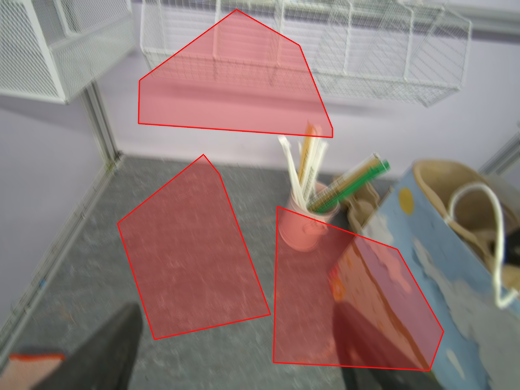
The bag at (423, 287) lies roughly 0.267 meters from the fingertips.
